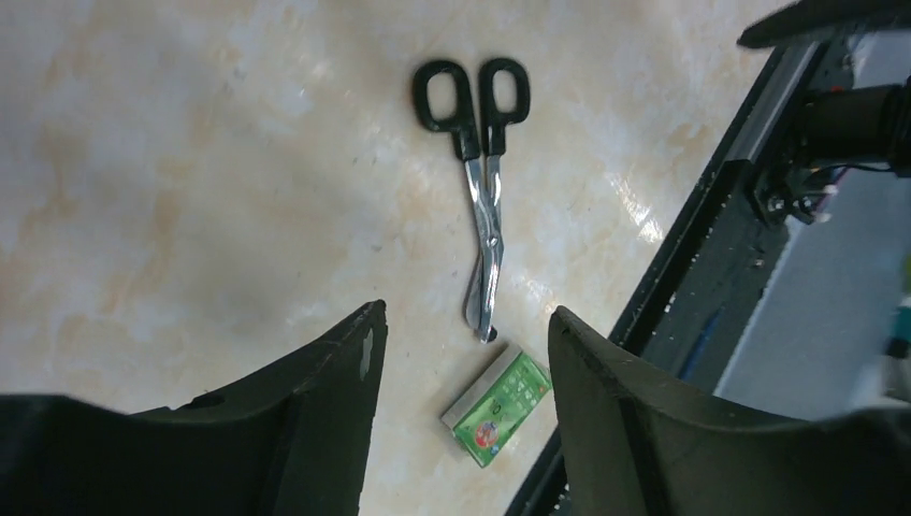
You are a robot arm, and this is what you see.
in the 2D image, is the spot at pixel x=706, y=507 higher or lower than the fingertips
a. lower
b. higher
a.
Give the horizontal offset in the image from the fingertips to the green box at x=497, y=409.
1.9 centimetres right
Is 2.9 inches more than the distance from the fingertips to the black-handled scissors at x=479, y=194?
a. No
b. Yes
a.
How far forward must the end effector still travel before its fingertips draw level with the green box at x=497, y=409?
1.7 centimetres
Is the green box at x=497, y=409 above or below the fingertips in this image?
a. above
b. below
b.
